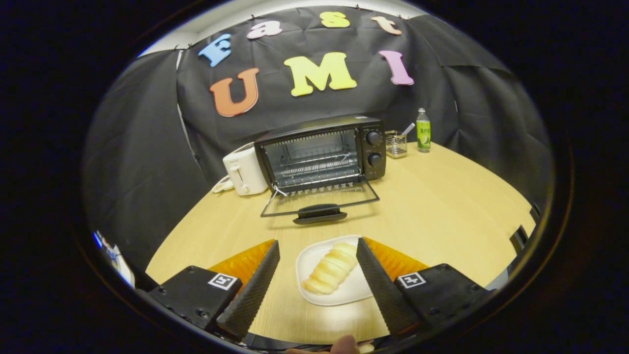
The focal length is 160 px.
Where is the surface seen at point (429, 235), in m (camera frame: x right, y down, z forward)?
(0.205, 0.121, 0.221)

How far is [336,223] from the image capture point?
12.48 inches

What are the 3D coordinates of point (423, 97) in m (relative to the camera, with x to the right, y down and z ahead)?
(0.643, -0.572, 0.674)

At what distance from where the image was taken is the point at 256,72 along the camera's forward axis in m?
0.614

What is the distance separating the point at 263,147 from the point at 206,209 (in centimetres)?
35.0

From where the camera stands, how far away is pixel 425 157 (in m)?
0.542

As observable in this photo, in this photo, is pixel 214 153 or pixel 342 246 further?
pixel 214 153

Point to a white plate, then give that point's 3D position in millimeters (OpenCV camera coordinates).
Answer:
(354, 290), at (49, 180, 163)

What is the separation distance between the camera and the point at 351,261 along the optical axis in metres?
0.204

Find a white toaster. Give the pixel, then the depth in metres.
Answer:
(244, 172), 0.451 metres

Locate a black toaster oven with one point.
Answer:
[322,152]

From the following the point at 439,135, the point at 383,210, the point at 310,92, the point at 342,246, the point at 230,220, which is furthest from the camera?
the point at 439,135

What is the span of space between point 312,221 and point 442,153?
63.6cm

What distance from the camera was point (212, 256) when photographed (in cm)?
24.3

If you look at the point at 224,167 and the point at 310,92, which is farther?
the point at 224,167

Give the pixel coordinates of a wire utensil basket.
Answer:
(396, 144)

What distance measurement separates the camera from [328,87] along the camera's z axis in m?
0.681

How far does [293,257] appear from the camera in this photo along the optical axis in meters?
0.245

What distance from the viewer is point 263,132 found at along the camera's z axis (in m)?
0.758

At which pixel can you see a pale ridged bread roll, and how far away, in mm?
[330,269], 189 mm

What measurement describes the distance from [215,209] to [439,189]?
697 millimetres

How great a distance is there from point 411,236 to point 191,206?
101.6 cm

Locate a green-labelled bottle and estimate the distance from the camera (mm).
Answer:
[423,130], 504 mm
